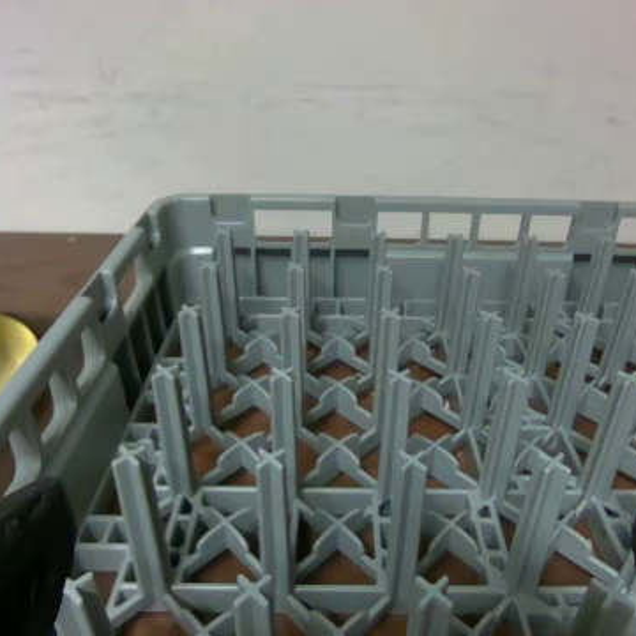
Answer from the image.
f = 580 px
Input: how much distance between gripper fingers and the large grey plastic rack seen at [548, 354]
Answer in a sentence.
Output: The Euclidean distance from the gripper fingertips to the large grey plastic rack seen at [548, 354] is 326 mm.
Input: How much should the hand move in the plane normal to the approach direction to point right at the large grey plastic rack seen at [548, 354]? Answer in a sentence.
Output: The sideways and vertical offset from the gripper's axis to the large grey plastic rack seen at [548, 354] is 137 mm right and 114 mm down.
